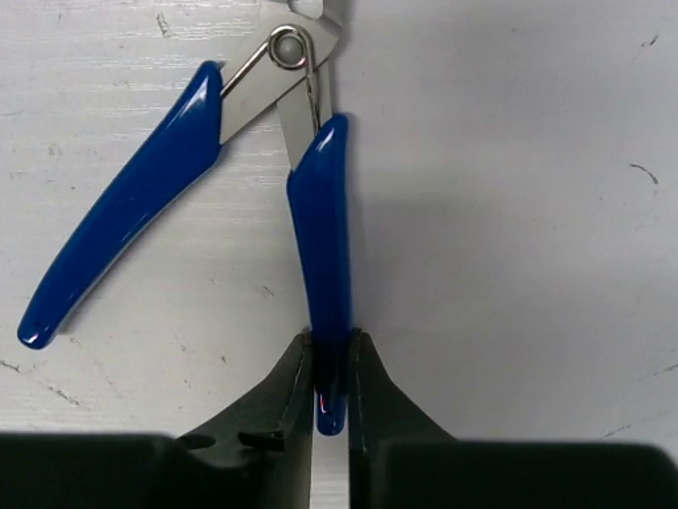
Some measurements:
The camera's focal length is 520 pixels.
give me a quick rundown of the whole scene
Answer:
A hand tool with two glossy blue handles and a metal spring at its pivot lies on a pale, scuffed surface. Dark gripper fingers at the bottom are closed around the end of one handle. The tool's head is cut off at the top of the frame.
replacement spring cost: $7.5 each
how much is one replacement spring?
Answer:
$7.5
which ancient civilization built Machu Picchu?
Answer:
the Inca
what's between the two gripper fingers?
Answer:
One of the tool's blue handles is between the gripper fingers.
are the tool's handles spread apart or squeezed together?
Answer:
spread apart
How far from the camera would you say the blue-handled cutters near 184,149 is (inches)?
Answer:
roughly 4.5 inches
